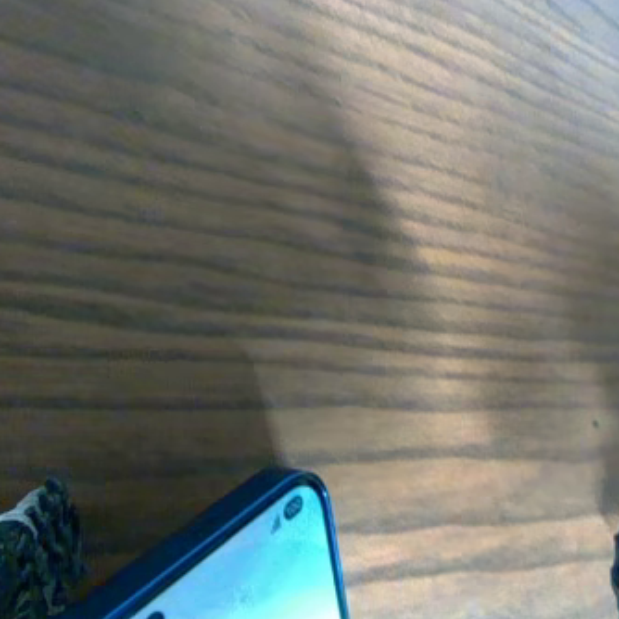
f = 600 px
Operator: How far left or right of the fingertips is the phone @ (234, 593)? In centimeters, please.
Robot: Should be 1.8 centimeters to the left.
